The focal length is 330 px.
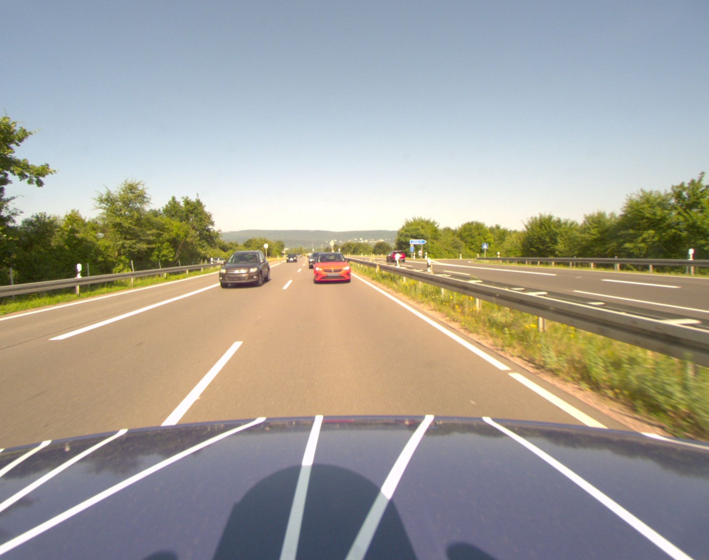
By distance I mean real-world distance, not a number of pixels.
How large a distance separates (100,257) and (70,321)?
1223cm

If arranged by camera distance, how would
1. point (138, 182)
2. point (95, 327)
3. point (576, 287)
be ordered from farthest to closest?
point (138, 182) > point (576, 287) > point (95, 327)

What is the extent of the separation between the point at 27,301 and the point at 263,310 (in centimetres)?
988

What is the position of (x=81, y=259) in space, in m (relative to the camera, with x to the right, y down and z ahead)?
(-14.78, -1.09, 15.98)

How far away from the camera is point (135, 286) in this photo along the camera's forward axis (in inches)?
648

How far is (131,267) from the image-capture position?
22.7 meters

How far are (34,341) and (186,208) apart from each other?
37.9m

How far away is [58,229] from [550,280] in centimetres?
2477

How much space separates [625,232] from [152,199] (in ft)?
109

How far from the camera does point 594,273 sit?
19145 millimetres

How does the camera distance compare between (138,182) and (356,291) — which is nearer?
(356,291)

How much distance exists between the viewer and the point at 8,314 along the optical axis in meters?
9.09

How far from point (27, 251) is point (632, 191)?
36.2m

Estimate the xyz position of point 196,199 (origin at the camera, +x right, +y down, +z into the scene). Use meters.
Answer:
(-22.05, -11.14, 42.06)

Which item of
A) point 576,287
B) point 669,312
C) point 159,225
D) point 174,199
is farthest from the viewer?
point 174,199

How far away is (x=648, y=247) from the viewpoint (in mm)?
24402

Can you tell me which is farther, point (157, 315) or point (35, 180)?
point (35, 180)

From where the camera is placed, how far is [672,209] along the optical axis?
899 inches

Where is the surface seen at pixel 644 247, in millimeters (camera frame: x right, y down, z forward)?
(19439, -2376, 24509)

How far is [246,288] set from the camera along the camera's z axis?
14578 millimetres

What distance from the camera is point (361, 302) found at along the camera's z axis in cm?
1015

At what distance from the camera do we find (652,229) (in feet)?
79.1

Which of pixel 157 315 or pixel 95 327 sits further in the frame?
pixel 157 315
